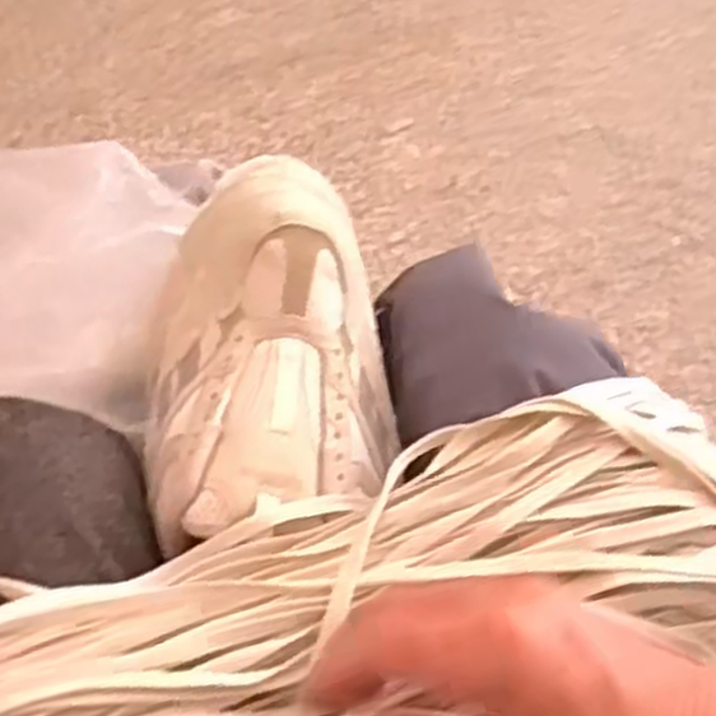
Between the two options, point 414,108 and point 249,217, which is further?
point 414,108

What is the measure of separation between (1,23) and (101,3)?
0.13 meters

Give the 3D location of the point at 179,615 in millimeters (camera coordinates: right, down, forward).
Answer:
(-72, 103, 392)

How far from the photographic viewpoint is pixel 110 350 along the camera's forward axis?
0.57 metres

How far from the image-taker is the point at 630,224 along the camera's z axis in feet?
3.84

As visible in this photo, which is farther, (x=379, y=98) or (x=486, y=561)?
(x=379, y=98)

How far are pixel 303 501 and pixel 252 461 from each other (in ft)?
0.10

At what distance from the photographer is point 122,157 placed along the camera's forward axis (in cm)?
71.9

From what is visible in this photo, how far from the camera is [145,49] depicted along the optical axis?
4.179ft

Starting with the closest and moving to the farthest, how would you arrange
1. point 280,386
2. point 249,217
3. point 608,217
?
point 280,386 < point 249,217 < point 608,217

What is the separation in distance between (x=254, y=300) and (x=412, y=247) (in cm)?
63.6

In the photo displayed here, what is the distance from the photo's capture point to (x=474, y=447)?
441 mm

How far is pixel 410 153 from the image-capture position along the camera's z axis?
120.5 cm

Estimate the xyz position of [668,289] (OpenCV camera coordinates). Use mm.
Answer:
(344, -75, 1104)

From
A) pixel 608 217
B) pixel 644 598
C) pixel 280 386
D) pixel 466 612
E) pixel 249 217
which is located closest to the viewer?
pixel 466 612

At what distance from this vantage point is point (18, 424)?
44.9cm

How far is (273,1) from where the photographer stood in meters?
1.34

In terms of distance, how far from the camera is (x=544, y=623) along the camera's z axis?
0.919ft

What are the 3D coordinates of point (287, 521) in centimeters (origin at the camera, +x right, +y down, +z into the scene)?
(-3.2, 7.4, 44.2)

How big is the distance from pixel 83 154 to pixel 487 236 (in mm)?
553

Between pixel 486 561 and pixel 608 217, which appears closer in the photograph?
pixel 486 561

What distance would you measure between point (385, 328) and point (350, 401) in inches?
4.17

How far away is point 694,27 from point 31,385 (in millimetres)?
1125
